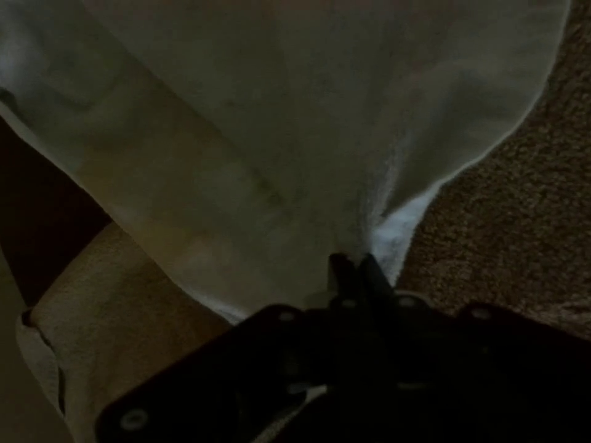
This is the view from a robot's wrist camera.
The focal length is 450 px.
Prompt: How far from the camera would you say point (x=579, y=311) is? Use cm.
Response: About 22.7 cm

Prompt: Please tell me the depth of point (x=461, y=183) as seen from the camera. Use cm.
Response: About 23.8 cm

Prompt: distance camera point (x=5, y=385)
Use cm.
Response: About 151.2 cm

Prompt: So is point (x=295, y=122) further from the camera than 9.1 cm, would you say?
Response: Yes

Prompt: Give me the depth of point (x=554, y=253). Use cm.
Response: About 22.5 cm

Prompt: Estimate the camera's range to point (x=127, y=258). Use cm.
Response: About 40.4 cm

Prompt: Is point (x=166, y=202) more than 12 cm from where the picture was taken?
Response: Yes

